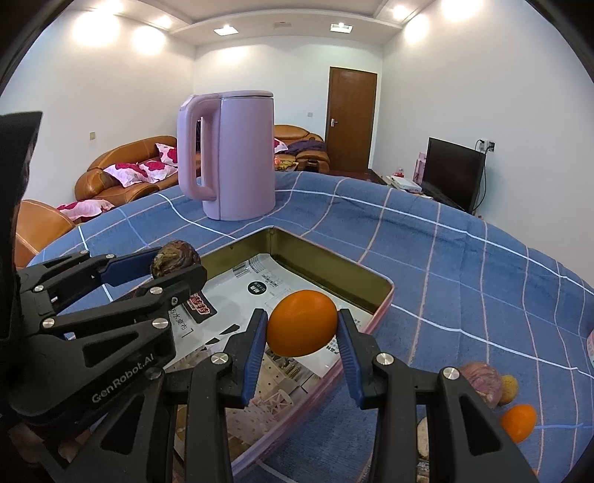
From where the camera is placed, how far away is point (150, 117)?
240.6cm

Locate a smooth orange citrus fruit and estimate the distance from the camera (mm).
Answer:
(301,322), 106 mm

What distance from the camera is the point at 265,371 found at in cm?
15.2

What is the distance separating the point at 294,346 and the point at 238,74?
15.117ft

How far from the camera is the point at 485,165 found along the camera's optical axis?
3.561 feet

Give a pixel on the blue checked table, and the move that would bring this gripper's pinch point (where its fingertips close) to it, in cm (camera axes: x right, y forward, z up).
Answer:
[446, 268], offset (19.9, 13.7, 2.0)

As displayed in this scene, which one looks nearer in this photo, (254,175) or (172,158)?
(254,175)

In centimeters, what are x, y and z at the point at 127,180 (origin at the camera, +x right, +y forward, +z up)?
(-158.3, 157.3, 69.3)

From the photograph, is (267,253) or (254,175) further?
(254,175)

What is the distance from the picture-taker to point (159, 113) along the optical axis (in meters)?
2.578

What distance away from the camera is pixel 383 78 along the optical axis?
9.598 feet

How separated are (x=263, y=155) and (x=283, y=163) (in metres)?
2.136

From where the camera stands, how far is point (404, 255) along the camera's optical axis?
29.1cm

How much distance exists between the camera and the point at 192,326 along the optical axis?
17.7cm

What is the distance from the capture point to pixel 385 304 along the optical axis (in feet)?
0.502

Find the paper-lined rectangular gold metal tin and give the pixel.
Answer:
(386, 288)

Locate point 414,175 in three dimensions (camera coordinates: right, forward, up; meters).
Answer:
(1.179, 2.021, 0.824)

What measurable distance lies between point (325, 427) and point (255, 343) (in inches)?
3.51

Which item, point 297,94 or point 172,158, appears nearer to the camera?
point 172,158

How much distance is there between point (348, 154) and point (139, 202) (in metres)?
4.163
